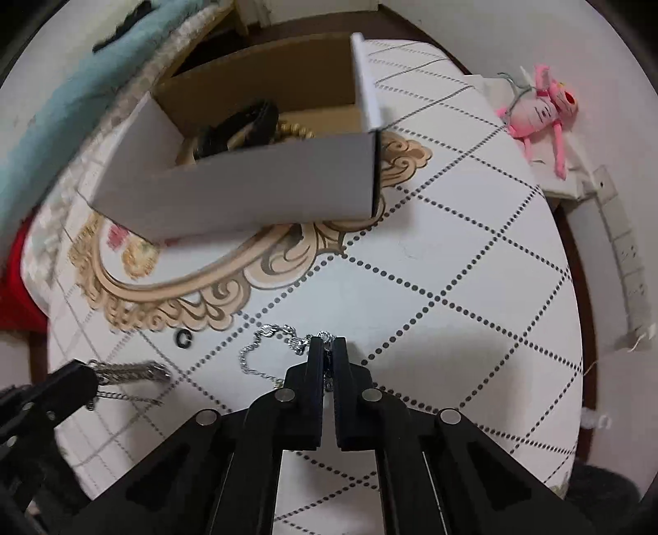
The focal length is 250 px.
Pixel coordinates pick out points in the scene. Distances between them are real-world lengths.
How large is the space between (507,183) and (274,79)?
191 millimetres

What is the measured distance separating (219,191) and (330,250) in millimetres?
70

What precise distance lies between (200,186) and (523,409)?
0.721 feet

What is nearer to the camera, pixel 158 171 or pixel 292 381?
pixel 292 381

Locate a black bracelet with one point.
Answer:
[239,128]

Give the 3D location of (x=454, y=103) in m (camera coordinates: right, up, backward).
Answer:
(0.115, 0.158, -0.166)

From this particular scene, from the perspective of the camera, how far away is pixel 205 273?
15.4 cm

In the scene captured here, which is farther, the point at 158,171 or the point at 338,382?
the point at 158,171

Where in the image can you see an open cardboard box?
[263,189]

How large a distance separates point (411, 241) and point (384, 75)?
186 millimetres

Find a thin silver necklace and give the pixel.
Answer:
[266,331]

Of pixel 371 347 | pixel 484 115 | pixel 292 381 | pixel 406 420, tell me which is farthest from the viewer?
pixel 484 115

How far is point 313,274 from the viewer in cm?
14.4

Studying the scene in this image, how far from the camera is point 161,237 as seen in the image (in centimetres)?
16.0

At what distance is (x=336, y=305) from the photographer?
0.14m

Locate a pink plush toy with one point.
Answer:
[539,111]

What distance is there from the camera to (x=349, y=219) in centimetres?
14.9

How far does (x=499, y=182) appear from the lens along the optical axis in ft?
0.47

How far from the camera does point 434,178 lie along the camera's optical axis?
149 mm

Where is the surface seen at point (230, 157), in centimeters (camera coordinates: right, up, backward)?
(-4.0, 5.0, -9.0)

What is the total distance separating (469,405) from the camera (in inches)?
4.42
